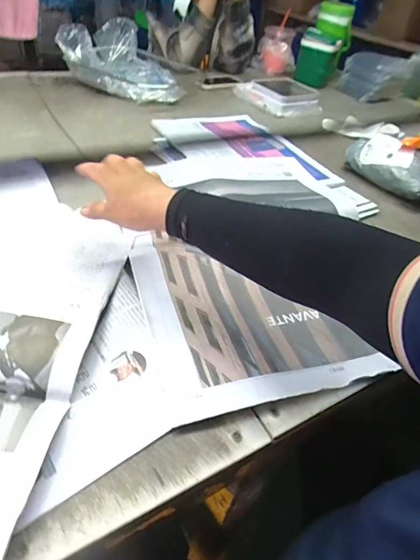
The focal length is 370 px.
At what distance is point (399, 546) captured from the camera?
21.9 centimetres

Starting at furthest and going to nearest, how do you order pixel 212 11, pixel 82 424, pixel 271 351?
pixel 212 11 > pixel 271 351 > pixel 82 424

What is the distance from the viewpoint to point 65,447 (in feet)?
1.088

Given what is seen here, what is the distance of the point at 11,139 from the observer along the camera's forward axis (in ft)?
2.586

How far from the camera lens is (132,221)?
40.1cm

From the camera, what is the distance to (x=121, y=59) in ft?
3.564

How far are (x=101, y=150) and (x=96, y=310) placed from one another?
0.489 metres

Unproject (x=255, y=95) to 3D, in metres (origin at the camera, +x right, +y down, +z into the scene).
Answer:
(0.133, -0.540, 1.096)

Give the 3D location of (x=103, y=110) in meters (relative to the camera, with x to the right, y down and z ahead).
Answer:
(-0.272, -0.431, 0.954)

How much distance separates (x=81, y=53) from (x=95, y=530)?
3.729 feet

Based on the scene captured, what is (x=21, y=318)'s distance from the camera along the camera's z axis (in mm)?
389

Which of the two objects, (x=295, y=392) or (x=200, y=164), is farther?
(x=200, y=164)

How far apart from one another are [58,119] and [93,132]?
14.0 cm

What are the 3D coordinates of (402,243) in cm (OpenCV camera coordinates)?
(17.0, -3.3, 33.1)

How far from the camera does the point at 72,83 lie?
107.2cm

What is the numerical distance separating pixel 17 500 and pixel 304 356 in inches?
12.09

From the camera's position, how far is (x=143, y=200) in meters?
0.390

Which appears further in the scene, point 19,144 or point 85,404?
point 19,144

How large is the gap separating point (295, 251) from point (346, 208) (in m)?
0.321

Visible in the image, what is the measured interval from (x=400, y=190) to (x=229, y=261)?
53.0 cm

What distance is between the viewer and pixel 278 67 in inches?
53.35

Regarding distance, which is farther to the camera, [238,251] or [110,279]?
[110,279]

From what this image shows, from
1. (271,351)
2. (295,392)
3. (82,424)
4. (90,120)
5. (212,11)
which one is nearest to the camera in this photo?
(82,424)
